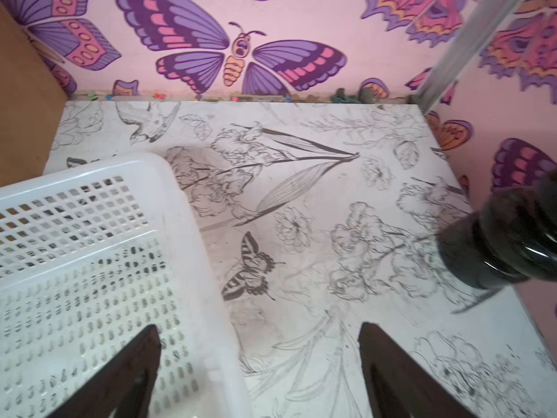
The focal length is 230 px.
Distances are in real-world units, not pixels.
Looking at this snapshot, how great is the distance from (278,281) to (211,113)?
297 millimetres

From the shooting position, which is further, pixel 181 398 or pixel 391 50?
pixel 391 50

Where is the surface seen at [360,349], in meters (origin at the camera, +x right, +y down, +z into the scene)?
(0.033, 0.055, 0.102)

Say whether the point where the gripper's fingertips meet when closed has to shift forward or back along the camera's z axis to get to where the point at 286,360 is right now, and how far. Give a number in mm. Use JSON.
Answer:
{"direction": "forward", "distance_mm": 172}

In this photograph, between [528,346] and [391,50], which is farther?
[391,50]

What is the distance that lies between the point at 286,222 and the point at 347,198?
10.7 cm

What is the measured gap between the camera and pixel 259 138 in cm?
40.4

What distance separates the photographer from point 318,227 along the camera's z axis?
1.138ft

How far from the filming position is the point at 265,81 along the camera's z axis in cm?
45.3

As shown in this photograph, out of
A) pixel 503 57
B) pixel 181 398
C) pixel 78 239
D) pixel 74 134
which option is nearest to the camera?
pixel 181 398

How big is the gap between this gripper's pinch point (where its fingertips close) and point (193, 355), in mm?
202

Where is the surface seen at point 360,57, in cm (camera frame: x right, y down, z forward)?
(14.9, -26.3, 44.6)

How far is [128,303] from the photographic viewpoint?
0.850 ft

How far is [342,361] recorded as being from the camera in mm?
277

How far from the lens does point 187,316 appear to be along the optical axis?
0.264m

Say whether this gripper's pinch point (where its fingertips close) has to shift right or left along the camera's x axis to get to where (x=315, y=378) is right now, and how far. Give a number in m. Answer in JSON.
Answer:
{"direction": "right", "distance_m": 0.046}

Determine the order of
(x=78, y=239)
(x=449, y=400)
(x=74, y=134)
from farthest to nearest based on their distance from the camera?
(x=74, y=134) → (x=78, y=239) → (x=449, y=400)

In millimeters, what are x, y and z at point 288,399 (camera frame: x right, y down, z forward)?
(9, 188, 253)

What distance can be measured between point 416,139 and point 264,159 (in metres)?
0.292

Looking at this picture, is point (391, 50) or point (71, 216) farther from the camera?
point (391, 50)

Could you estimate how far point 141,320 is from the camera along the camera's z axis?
25.4 cm

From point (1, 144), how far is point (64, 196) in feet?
0.423

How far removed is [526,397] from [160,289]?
1.429 ft

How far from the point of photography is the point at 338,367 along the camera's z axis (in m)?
0.274

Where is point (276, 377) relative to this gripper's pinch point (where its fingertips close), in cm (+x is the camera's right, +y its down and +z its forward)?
(0.3, 12.2, 16.3)

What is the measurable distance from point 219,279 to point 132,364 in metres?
0.225

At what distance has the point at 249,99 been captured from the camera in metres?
0.464
